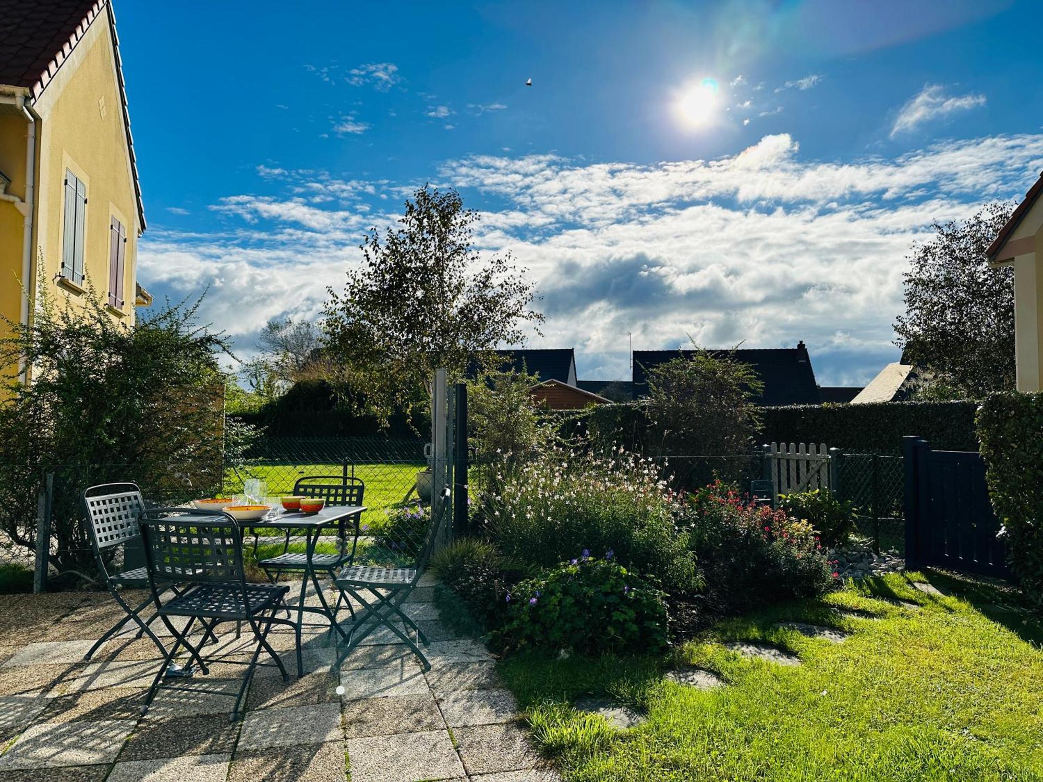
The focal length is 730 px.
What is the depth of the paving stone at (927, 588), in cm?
686.3
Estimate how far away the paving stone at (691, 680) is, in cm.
428.9
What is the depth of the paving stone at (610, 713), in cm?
375.6
